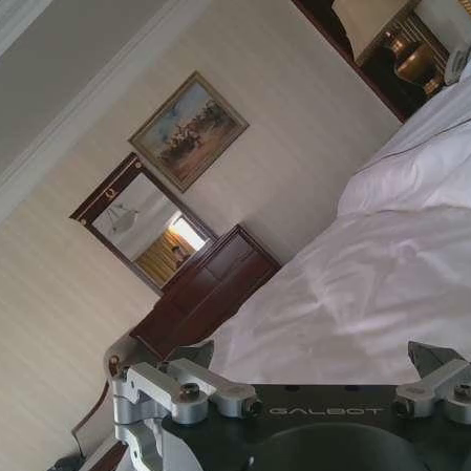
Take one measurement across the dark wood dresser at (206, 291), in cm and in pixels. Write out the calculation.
True size ≈ 114.6 cm
Edges: (150, 349), (256, 242)
Apparent size = √((256 - 150)² + (349 - 242)²) = 151 px
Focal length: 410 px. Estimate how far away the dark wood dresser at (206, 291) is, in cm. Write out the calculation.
Depth = focal length · true size / apparent size = 410 · 114.6 / 151 = 311.2 cm
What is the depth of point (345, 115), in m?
3.45
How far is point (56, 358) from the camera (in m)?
3.50
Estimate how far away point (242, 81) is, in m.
3.37
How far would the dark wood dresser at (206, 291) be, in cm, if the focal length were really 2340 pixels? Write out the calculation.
Depth = focal length · true size / apparent size = 2340 · 114.6 / 151 = 1775.9 cm
